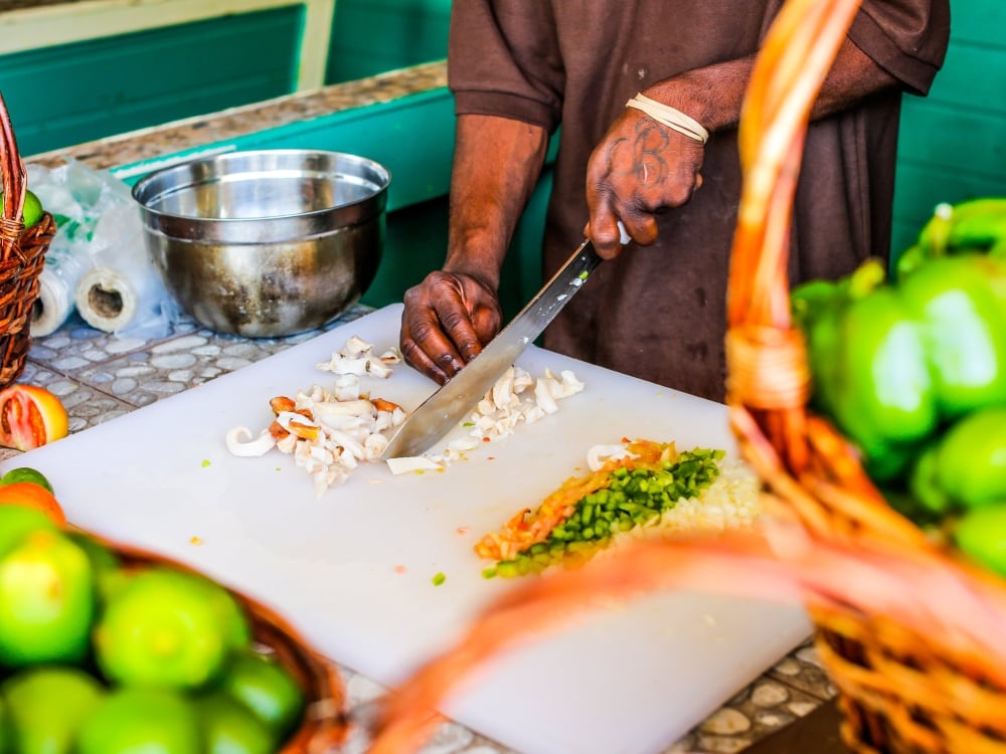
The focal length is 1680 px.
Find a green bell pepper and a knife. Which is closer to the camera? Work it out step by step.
Green bell pepper: at (869, 368), depth ≈ 92.8 cm
Knife: at (493, 359), depth ≈ 152.0 cm
Comparison: 92.8 < 152.0
Closer: green bell pepper
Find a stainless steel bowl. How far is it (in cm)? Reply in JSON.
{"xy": [266, 236], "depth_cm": 162.4}
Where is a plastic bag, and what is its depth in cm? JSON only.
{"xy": [97, 256], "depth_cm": 173.0}
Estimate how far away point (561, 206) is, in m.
1.919
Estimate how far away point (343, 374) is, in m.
1.600
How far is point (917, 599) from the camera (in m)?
0.848
